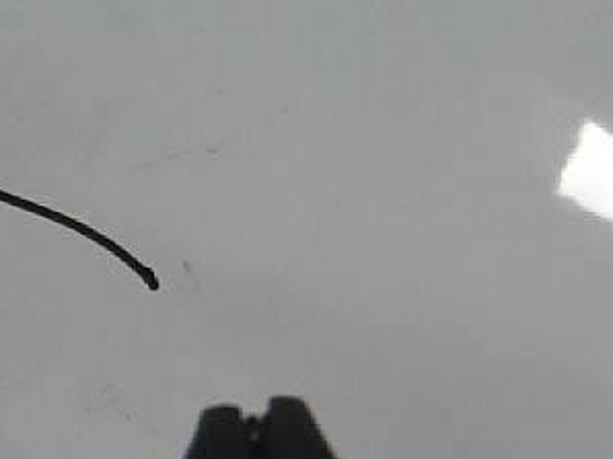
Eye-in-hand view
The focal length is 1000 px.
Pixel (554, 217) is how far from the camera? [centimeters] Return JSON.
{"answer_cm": 33.3}
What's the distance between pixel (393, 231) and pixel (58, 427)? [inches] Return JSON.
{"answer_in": 5.2}
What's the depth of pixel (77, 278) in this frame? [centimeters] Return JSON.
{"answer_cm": 35.7}
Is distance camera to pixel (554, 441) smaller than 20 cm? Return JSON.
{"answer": false}
